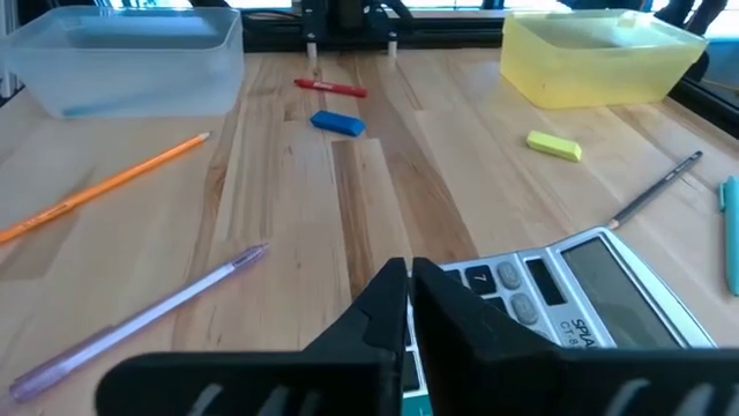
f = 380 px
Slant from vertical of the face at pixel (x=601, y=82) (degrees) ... 4
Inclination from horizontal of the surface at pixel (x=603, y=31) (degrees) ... 69
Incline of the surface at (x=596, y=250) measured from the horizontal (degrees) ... 30
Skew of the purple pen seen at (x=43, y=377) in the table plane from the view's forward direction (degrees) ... 44
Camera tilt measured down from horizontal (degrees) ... 43
